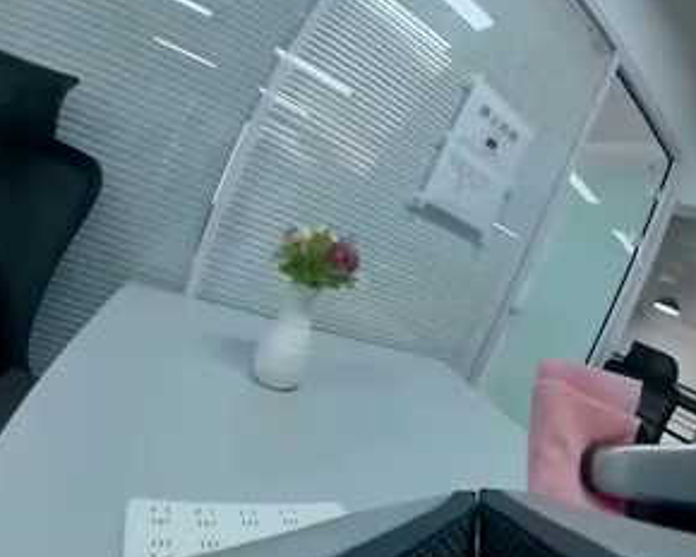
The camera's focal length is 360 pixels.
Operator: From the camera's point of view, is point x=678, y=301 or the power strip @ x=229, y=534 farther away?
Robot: point x=678, y=301
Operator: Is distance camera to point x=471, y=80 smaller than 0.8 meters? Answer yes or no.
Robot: no
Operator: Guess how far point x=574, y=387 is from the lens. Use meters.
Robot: 0.141 meters
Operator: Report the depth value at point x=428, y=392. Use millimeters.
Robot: 983 millimeters
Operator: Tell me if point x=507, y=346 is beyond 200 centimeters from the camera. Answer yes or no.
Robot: no
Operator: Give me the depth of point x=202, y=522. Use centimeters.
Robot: 33.5 centimeters
